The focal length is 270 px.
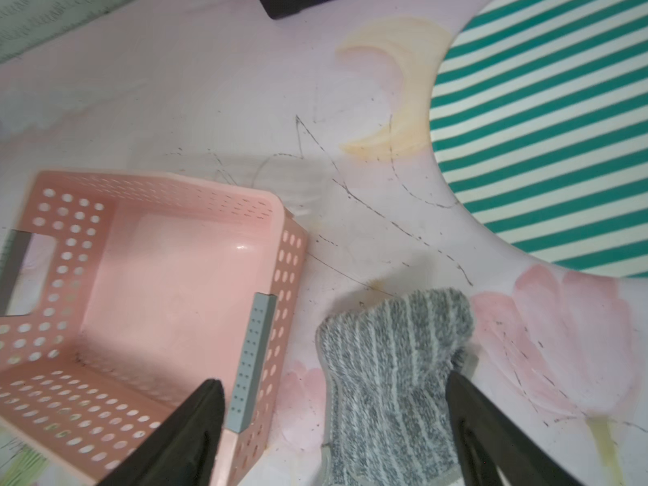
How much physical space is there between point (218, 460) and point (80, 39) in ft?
2.08

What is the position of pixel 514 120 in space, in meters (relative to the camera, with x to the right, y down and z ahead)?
(0.165, -0.098, 0.228)

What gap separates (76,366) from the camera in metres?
0.31

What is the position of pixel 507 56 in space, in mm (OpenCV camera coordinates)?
(167, -157, 239)

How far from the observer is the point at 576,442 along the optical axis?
0.608ft

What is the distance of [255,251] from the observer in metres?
0.28

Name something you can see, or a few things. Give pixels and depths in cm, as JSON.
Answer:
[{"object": "grey striped cloth", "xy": [396, 357], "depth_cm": 18.3}, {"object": "pink basket", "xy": [198, 185], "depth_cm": 21.6}, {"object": "green-and-white striped round disc", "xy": [576, 138], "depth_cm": 21.2}]

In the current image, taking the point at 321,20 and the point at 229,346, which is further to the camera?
the point at 321,20

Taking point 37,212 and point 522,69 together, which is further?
point 37,212

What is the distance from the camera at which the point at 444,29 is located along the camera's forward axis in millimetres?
265

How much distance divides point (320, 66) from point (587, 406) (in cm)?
36.6

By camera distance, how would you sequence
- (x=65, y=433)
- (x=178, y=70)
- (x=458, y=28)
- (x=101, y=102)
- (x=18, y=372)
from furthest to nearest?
1. (x=101, y=102)
2. (x=178, y=70)
3. (x=18, y=372)
4. (x=458, y=28)
5. (x=65, y=433)

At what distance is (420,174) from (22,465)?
1.747 feet

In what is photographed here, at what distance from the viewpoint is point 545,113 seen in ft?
0.73

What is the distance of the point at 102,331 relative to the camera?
32.3cm

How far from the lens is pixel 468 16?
0.851 feet

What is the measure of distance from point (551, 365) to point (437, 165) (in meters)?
0.17

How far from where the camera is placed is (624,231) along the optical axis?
193 millimetres
